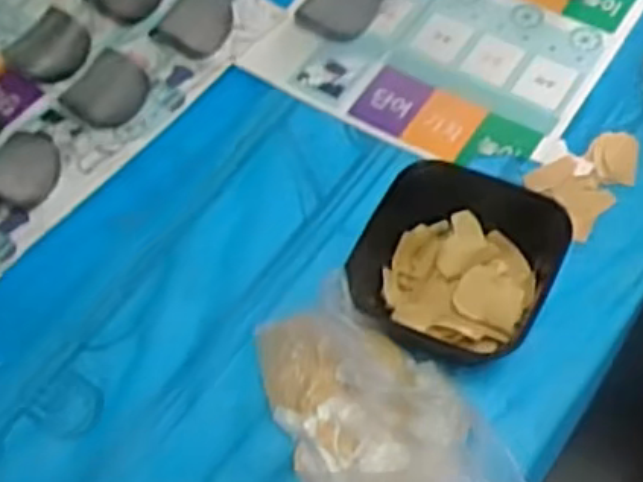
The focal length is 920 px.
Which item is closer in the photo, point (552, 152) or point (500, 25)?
point (552, 152)

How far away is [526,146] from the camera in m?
1.03

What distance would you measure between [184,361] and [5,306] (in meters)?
0.20

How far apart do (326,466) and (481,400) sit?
0.539ft

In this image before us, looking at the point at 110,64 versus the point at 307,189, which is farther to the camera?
the point at 110,64

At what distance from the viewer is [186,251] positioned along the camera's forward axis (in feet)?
3.35

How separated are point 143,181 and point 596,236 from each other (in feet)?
1.68

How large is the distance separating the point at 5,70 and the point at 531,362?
0.74 metres

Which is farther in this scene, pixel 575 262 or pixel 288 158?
pixel 288 158

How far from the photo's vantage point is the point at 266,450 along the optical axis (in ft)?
2.93

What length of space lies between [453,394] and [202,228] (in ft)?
1.12

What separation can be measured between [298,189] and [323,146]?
0.07 metres

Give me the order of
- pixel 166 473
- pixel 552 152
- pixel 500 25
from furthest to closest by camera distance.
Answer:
pixel 500 25 > pixel 552 152 > pixel 166 473

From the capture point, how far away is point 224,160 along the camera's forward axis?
1.08 metres

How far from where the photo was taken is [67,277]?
1.00 m

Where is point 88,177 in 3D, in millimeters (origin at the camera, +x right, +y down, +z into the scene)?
(-263, -72, 1090)

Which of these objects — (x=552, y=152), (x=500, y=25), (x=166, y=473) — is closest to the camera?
(x=166, y=473)

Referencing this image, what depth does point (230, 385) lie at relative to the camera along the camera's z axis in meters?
0.93

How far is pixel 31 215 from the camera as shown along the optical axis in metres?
1.06

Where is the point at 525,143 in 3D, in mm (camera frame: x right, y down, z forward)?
(233, -111, 1038)

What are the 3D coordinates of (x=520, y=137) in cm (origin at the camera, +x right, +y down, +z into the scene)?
(22.9, -11.9, 104.4)

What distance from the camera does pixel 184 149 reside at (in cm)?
109.7

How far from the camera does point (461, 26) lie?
1.14 meters
